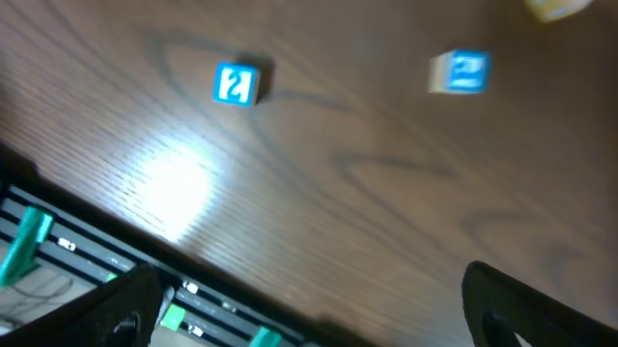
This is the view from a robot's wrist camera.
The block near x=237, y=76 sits 19 cm from the gripper's fingertips.
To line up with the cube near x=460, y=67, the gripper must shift right.
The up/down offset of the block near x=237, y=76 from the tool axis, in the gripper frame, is 4 cm up.
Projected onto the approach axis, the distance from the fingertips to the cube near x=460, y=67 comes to 18 cm.
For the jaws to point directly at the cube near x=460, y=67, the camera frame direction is up.
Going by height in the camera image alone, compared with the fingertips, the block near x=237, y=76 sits higher.
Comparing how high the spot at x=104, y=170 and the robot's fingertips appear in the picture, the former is higher.
